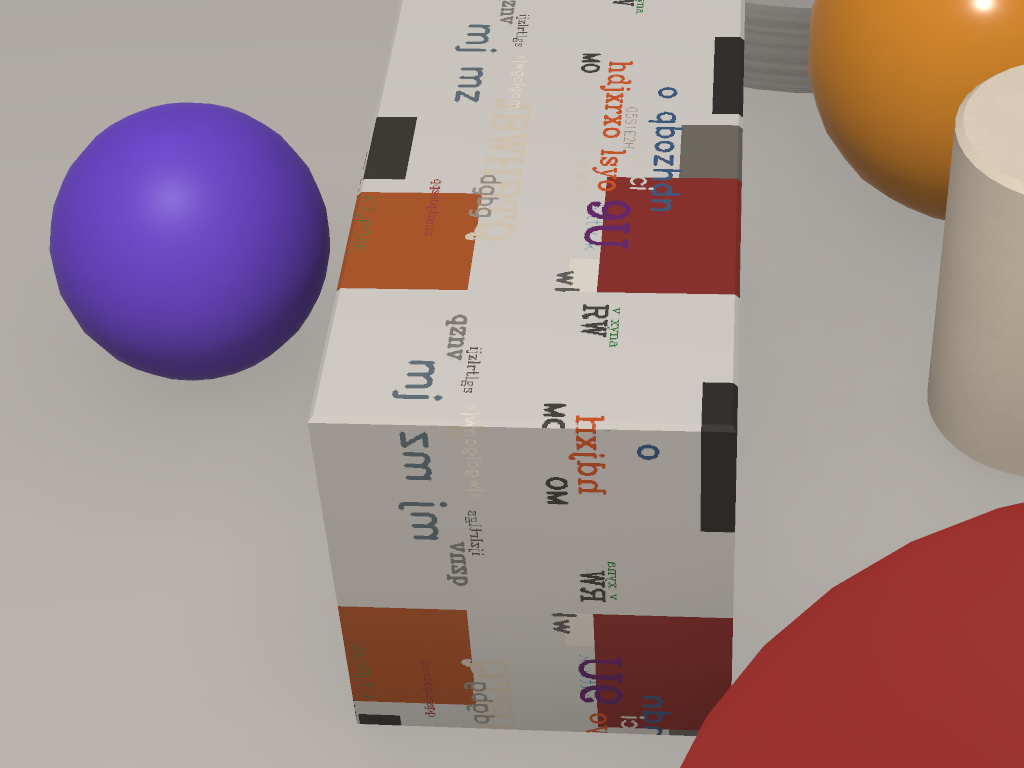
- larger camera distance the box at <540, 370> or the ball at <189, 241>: the ball
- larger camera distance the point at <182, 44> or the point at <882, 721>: the point at <182, 44>
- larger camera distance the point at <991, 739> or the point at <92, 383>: the point at <92, 383>
